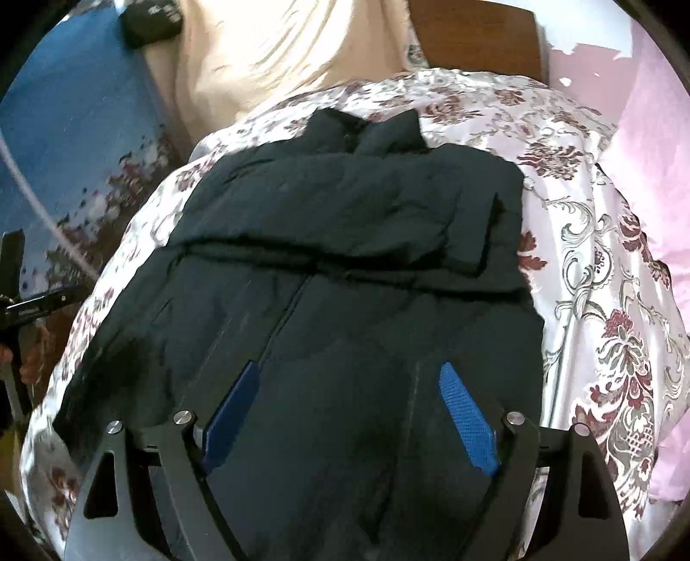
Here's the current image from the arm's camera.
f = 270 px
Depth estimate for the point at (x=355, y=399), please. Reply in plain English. In this image, the depth of the point at (x=355, y=399) is roughly 17.8 centimetres.
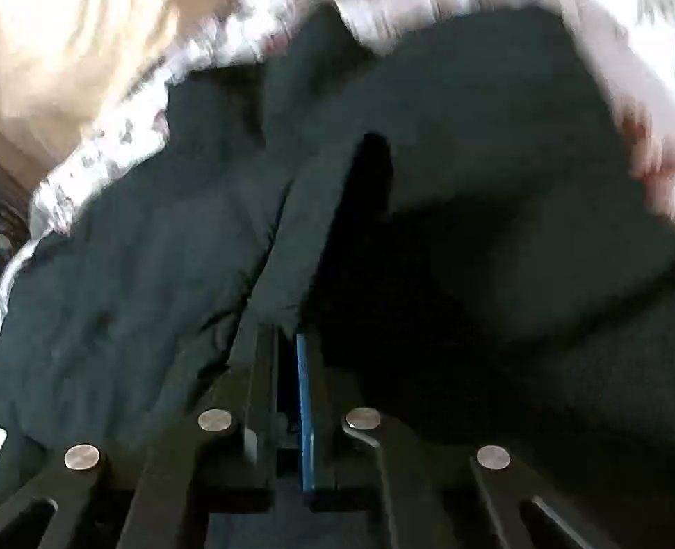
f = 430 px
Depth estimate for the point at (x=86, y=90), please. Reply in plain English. In this image, the depth of the point at (x=86, y=90) is roughly 88.5 centimetres.
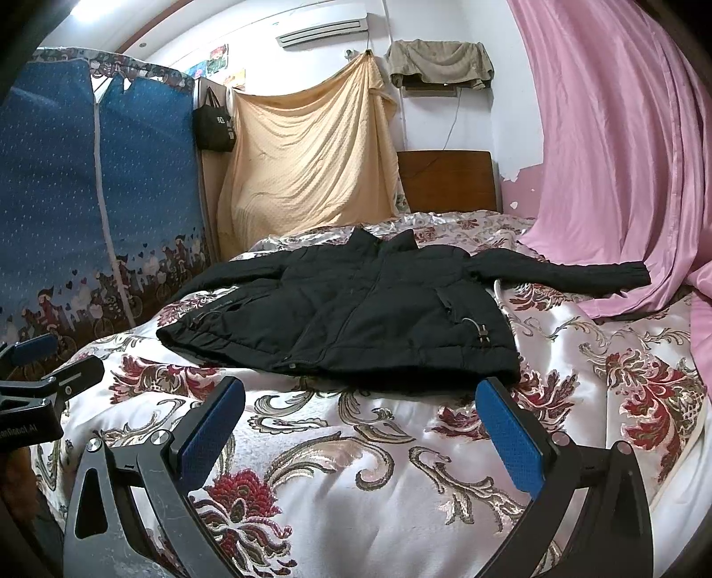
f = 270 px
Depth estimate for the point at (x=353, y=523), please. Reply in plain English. In this image, the depth of the point at (x=353, y=523) is roughly 7.9 centimetres.
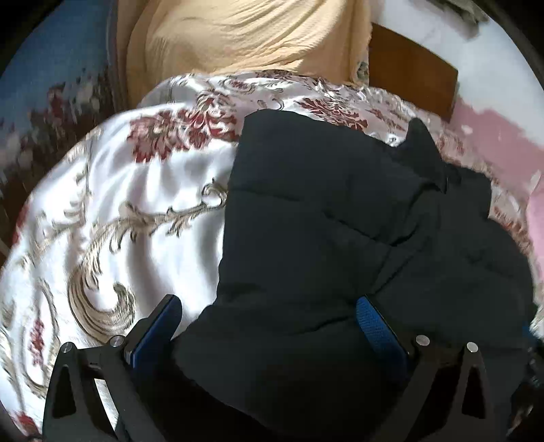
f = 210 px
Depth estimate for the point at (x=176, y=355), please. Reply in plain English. In this image, the depth of the point at (x=176, y=355) is roughly 8.8 centimetres.
